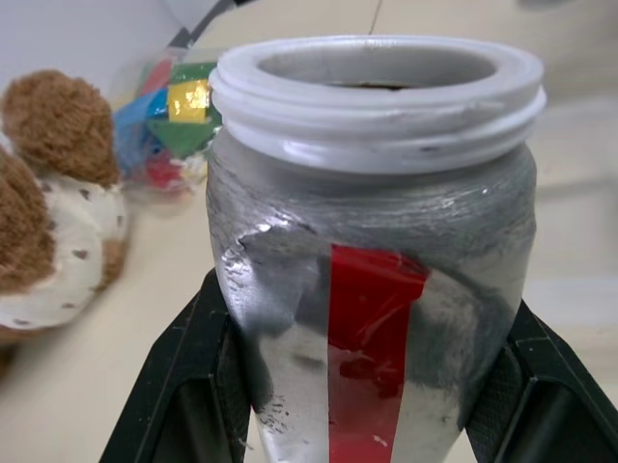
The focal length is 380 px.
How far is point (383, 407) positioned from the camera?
6.2 cm

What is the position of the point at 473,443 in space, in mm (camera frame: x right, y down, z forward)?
(32, 40, 72)

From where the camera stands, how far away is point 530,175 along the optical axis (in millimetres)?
57

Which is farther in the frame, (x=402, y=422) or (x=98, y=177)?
(x=98, y=177)

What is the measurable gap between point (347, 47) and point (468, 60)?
0.82 inches

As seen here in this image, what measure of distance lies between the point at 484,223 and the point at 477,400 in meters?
0.036

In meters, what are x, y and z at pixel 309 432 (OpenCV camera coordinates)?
(0.000, 0.037, 0.070)

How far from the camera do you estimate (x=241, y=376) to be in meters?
0.071

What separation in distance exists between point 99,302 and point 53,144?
0.393 feet

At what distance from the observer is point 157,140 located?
319 millimetres

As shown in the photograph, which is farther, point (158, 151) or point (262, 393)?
point (158, 151)

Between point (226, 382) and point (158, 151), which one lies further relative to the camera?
point (158, 151)

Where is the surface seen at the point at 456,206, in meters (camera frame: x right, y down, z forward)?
(0.020, -0.004, 0.052)

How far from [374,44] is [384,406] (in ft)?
0.204

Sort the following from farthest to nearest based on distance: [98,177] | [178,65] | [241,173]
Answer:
[178,65], [98,177], [241,173]

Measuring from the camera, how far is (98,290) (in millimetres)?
291

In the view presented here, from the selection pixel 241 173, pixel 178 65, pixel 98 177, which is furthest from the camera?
pixel 178 65

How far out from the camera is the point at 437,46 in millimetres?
64

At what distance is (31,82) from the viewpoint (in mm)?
233

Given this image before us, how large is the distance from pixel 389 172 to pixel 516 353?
38 mm

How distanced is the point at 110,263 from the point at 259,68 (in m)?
0.241

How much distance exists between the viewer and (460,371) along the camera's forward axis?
60mm

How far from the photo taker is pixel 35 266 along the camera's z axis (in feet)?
0.707
